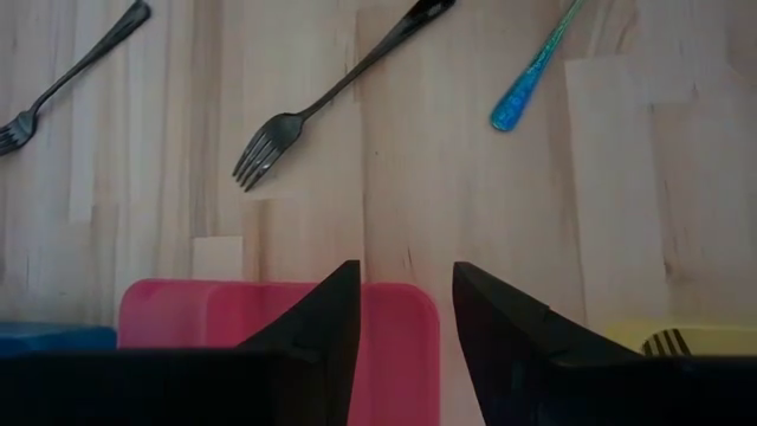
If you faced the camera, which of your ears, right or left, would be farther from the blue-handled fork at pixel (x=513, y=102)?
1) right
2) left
1)
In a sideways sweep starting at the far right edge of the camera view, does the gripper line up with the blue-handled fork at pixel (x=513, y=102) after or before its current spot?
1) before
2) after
1)
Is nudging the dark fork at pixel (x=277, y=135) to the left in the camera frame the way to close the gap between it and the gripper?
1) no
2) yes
1)
